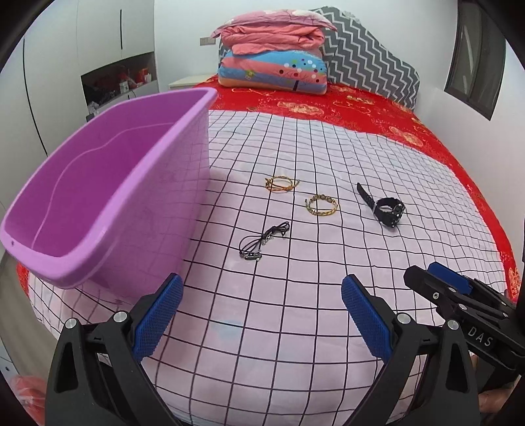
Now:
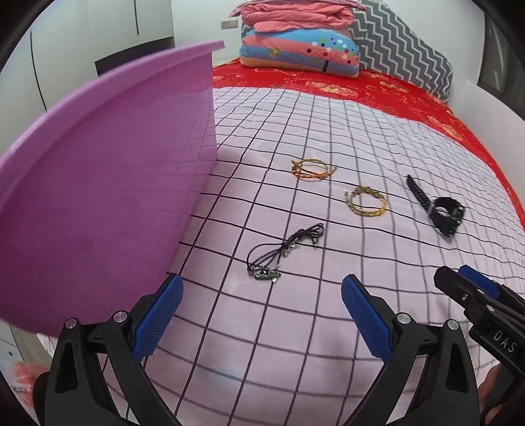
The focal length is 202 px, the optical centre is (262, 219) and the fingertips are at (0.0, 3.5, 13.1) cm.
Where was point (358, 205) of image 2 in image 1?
[315, 208]
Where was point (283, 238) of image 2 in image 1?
[261, 233]
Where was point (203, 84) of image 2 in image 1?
[199, 119]
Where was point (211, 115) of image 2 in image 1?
[205, 141]
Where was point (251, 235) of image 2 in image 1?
[240, 231]
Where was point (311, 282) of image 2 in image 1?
[282, 260]
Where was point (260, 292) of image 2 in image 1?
[249, 267]
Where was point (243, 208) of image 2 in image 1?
[232, 214]
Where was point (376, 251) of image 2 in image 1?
[328, 239]
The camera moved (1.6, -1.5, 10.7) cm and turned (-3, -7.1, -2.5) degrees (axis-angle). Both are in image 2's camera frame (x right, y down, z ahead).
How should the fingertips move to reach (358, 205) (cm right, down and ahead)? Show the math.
Match in image 1: (315, 208)
Lens distortion: too large to triangulate
Depth by eye ≈ 25.4 cm
Right of the camera ≈ 13.2 cm
Down from the camera ≈ -1.8 cm
Offset = (right, down, depth) − fingertips = (13.2, -1.8, 25.4) − (0.0, 3.5, 13.1) = (13.2, -5.3, 12.3) cm
Would the fingertips close on that exact spot? no
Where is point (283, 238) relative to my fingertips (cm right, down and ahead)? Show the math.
Match in image 1: (261, 233)
Lens distortion: small
Corrected for the turn = (261, 233) rotated by (3, 7.1, 2.5) degrees = (286, 223)
Disparity in y = 223 − 238 = -15 px
Pixels from centre = 223 − 219 = 4 px
Depth = (focal length × move down − pixels from centre × move ahead) ÷ disparity = (202 × (-1.5) − 4 × 10.7) ÷ (-15) = (-303 − 42.8) ÷ (-15) = -345.8 ÷ (-15) = 23.1 cm
Right of the camera = (x − centre x) × depth ÷ focal length = (283 − 262) × 23.1 ÷ 202 = 2.4 cm
Down from the camera = (y − centre y) × depth ÷ focal length = (238 − 219) × 23.1 ÷ 202 = 2.2 cm
Offset = (right, down, depth) − fingertips = (2.4, 2.2, 23.1) − (0.0, 3.5, 13.1) = (2.4, -1.3, 10.0) cm
Would the fingertips close on that exact spot? no
